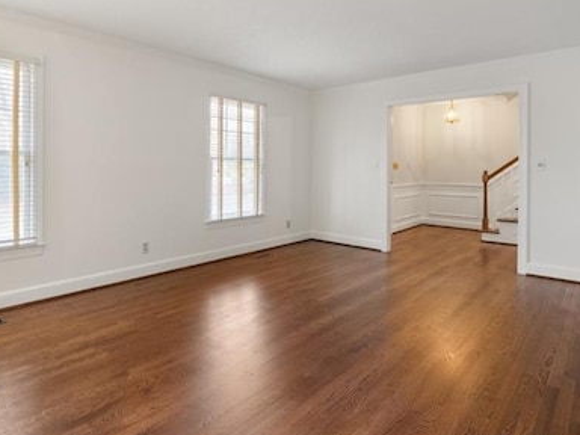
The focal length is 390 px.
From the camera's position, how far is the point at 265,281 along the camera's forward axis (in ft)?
14.5

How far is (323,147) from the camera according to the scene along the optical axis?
6.67 metres

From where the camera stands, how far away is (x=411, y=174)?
8.97 meters

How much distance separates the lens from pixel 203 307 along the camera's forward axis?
11.7ft

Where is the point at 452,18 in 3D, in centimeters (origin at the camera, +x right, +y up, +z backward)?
(143, 178, -352)

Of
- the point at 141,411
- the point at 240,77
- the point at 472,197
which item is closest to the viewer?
the point at 141,411

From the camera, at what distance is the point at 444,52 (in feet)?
14.9

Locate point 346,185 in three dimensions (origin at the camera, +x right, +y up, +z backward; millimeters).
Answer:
(873, 557, -6480)

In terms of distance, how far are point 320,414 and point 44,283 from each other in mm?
2852

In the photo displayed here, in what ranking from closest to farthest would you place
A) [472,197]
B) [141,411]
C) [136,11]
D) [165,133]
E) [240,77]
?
1. [141,411]
2. [136,11]
3. [165,133]
4. [240,77]
5. [472,197]

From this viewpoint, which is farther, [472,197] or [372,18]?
[472,197]

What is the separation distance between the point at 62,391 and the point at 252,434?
1.11 metres

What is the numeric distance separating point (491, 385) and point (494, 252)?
4230 millimetres

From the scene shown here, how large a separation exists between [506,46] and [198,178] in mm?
3808

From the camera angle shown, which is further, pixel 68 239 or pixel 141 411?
pixel 68 239

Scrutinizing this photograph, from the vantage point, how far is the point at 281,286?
14.1 ft

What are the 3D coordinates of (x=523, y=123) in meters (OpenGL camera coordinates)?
(2.70, 1.14, -4.86)

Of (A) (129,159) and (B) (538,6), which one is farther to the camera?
(A) (129,159)

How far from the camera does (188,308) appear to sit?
351 cm

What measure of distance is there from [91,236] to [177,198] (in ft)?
3.67

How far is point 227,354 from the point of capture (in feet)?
8.91

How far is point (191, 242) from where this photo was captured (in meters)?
4.92

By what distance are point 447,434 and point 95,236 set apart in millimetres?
3381
